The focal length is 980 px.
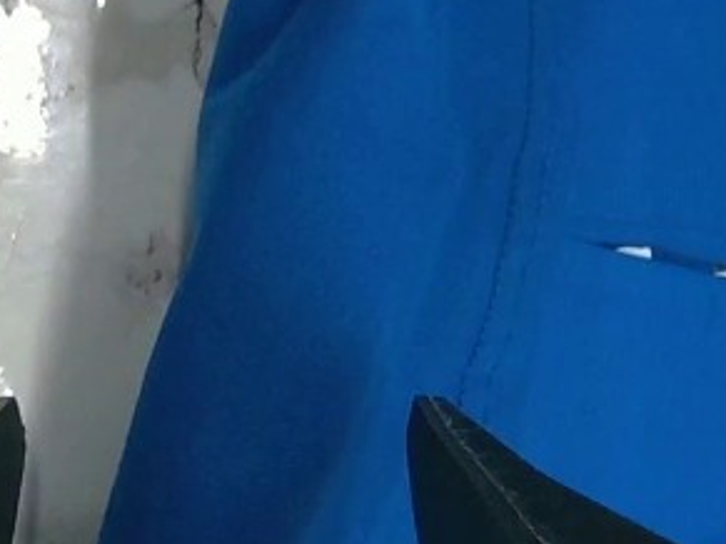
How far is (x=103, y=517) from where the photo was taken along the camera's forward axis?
0.532 feet

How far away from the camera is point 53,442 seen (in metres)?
0.172

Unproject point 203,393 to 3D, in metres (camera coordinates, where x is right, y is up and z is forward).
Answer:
(-0.027, -0.020, 0.161)

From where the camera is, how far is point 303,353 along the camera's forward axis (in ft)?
0.548

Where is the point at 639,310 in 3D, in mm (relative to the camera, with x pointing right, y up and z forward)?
(64, -9, 235)

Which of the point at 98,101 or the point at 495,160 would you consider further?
the point at 495,160

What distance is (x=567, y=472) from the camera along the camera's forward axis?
0.227 m

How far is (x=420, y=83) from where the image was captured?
7.26 inches

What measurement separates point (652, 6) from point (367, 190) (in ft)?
0.330

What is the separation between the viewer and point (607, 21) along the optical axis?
228mm

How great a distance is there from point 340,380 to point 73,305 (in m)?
0.050

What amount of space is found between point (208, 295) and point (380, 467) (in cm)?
5.7

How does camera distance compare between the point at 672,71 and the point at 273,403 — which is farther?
the point at 672,71

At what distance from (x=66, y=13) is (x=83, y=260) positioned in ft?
0.145

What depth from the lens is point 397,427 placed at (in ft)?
0.653

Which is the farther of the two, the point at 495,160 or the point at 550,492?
the point at 495,160

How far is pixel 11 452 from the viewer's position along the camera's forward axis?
0.140 meters

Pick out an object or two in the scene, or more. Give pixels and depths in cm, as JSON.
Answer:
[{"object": "t-shirt", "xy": [644, 188], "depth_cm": 23.4}]
